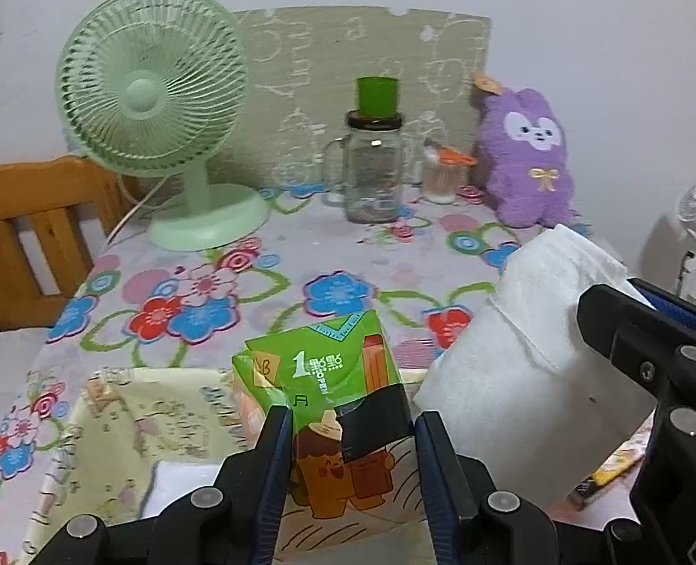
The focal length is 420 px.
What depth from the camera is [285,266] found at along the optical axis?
47.5cm

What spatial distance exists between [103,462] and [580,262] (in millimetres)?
252

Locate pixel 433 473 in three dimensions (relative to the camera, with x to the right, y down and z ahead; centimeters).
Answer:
(2.0, 4.5, 9.1)

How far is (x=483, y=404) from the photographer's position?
0.443ft

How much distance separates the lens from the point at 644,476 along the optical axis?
5.4 cm

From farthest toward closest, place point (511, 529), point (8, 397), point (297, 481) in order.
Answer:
point (8, 397), point (297, 481), point (511, 529)

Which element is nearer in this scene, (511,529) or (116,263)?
(511,529)

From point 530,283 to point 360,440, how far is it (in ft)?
0.240

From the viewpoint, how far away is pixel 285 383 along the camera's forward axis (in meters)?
0.126

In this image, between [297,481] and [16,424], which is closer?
[297,481]

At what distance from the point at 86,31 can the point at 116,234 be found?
316 millimetres

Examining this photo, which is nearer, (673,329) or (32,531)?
(673,329)

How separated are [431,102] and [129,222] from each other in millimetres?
494

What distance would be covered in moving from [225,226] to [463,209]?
0.332 metres

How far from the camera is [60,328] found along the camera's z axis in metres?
0.388

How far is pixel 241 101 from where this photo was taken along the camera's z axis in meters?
0.406

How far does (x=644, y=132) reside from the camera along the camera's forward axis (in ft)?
2.021

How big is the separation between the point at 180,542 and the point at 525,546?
0.061m

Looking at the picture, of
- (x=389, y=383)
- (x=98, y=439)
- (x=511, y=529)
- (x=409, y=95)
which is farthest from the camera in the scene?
(x=409, y=95)

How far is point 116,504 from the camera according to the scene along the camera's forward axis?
0.198 m

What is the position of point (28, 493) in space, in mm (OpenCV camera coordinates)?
(-252, 159, 228)

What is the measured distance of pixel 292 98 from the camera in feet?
1.925

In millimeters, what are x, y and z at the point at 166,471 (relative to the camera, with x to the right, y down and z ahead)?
(-126, 128, 251)
